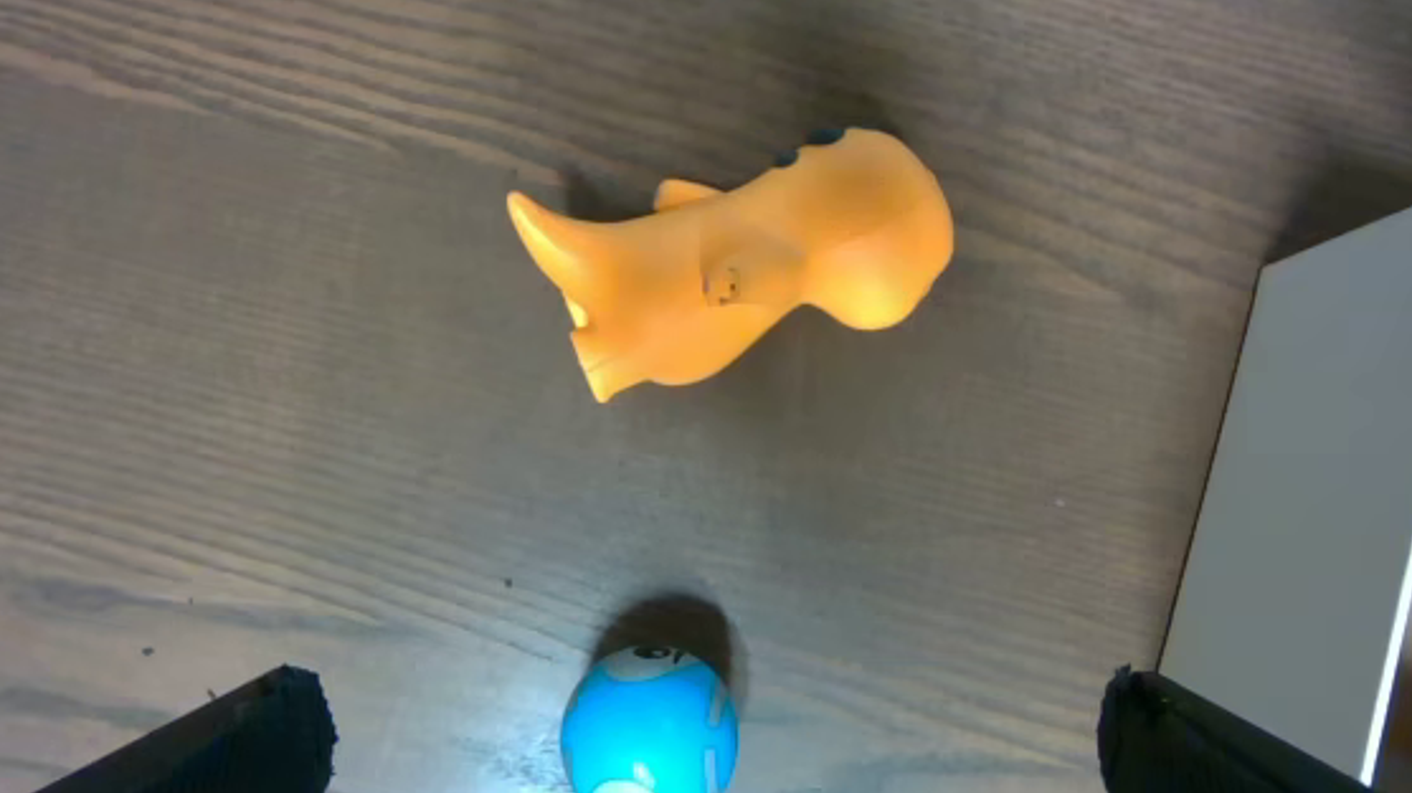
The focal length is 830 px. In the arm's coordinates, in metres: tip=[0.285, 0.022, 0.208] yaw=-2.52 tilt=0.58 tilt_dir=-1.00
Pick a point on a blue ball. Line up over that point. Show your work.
Blue ball: at (652, 723)
Spot straight below the gripper: (681, 581)
Gap right in the image ≈ -0.009 m
Gap up in the image ≈ -0.039 m
Image right, in the arm's axes = (cos(yaw), sin(yaw)) = (cos(-2.52), sin(-2.52)) = (-0.813, -0.582)
Image up, in the arm's axes = (-sin(yaw), cos(yaw)) = (0.582, -0.813)
Move = gap right × image right + gap up × image up = -0.009 × (-0.813, -0.582) + (-0.039) × (0.582, -0.813) = (-0.015, 0.037) m
New position = tip + move = (0.285, 0.022) + (-0.015, 0.037) = (0.270, 0.059) m
Length of the move = √((-0.015)² + 0.037²) = 0.040 m
Already lined up (within 0.02 m)? 0.040 ≥ 0.02, so no
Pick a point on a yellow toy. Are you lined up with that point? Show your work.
Yellow toy: at (680, 279)
Spot straight below the gripper: (681, 581)
Gap right in the image ≈ -0.002 m
Gap up in the image ≈ 0.099 m
Image right, in the arm's axes = (cos(yaw), sin(yaw)) = (cos(-2.52), sin(-2.52)) = (-0.813, -0.582)
Image up, in the arm's axes = (-sin(yaw), cos(yaw)) = (0.582, -0.813)
Move = gap right × image right + gap up × image up = -0.002 × (-0.813, -0.582) + 0.099 × (0.582, -0.813) = (0.059, -0.079) m
New position = tip + move = (0.285, 0.022) + (0.059, -0.079) = (0.344, -0.057) m
Length of the move = √(0.059² + (-0.079)²) = 0.099 m
Lined up (within 0.02 m)? 0.099 ≥ 0.02, so no
